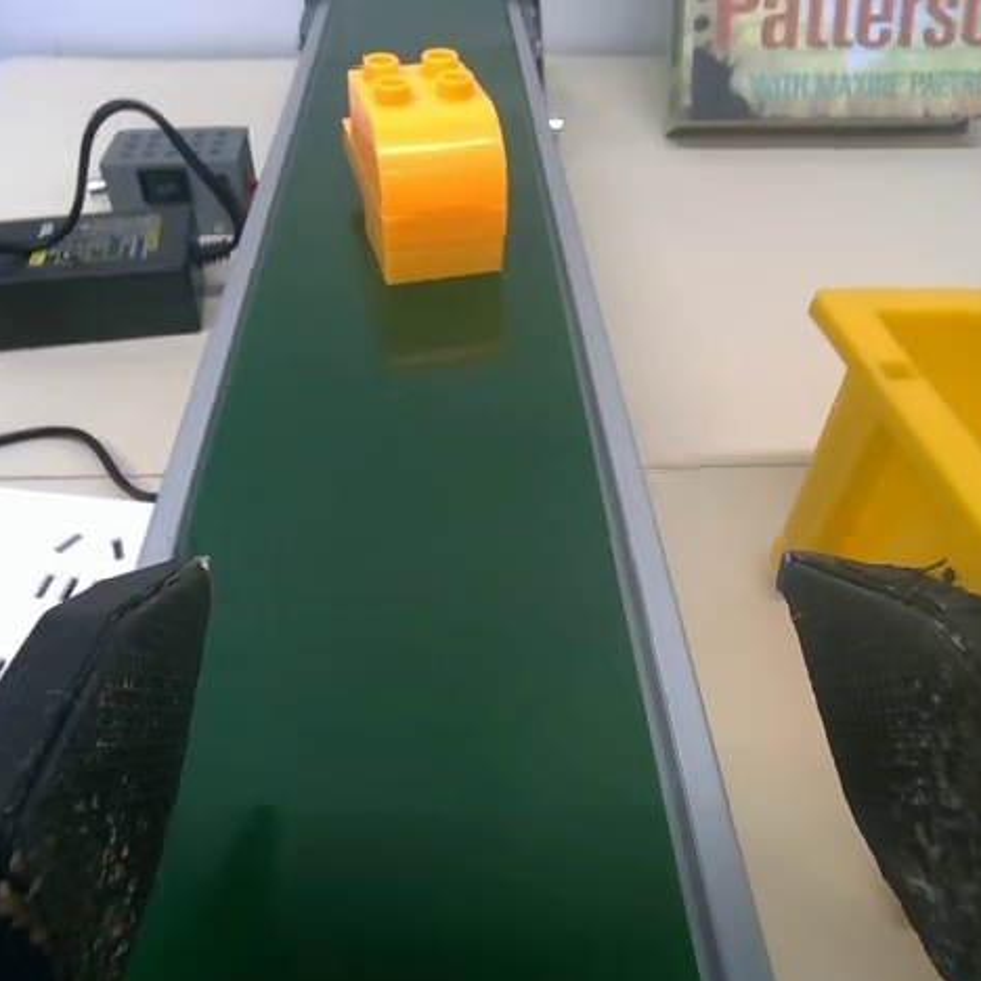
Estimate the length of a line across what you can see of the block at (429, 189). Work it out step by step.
Actual size ≈ 6.2 cm
Edges: (414, 62), (441, 279)
Size in the image = sqrt((441 - 414)^2 + (279 - 62)^2) = 219 px
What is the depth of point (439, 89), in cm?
21.5
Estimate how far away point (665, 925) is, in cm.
10.8
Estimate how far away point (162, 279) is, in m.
0.318
